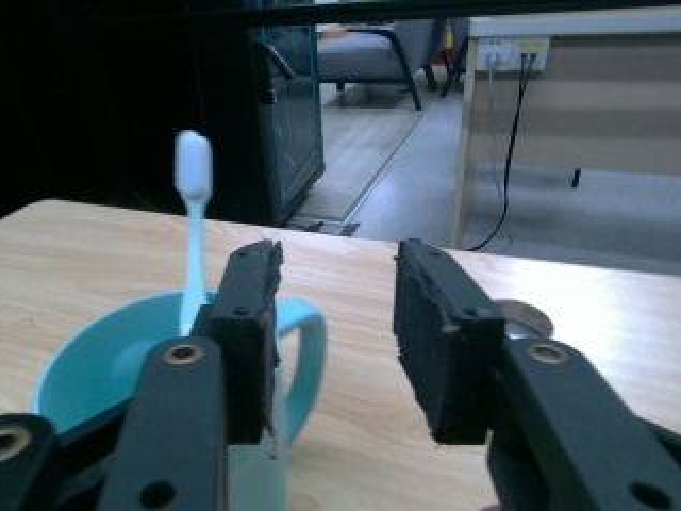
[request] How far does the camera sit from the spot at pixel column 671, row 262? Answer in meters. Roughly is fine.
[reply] 1.5
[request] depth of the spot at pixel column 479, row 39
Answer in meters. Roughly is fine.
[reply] 1.3
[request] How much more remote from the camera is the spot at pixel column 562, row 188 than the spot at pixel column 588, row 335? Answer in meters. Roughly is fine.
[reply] 1.7
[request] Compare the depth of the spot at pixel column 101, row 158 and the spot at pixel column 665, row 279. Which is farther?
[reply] spot at pixel column 101, row 158
